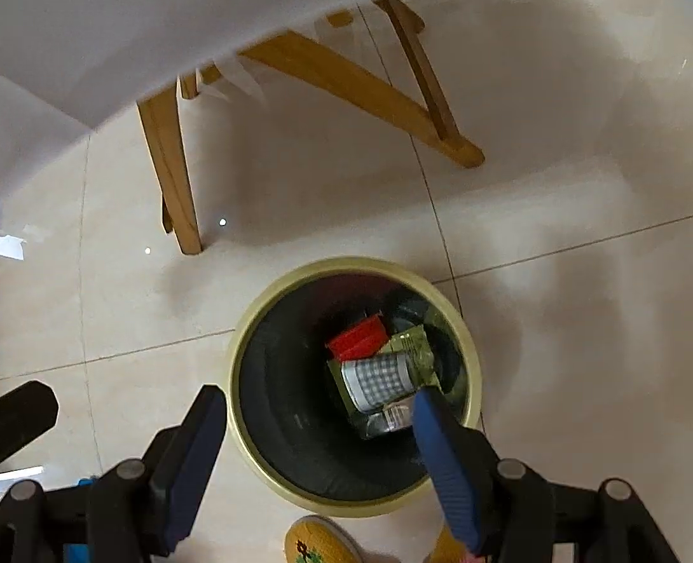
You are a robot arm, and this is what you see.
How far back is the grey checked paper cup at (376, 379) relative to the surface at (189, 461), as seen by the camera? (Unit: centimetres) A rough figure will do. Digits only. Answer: 41
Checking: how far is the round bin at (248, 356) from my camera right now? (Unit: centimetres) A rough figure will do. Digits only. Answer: 37
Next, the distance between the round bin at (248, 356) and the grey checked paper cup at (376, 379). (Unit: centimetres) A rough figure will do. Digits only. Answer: 19
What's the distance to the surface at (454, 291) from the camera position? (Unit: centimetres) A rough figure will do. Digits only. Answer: 55
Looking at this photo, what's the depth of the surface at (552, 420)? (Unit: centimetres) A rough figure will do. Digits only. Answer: 48
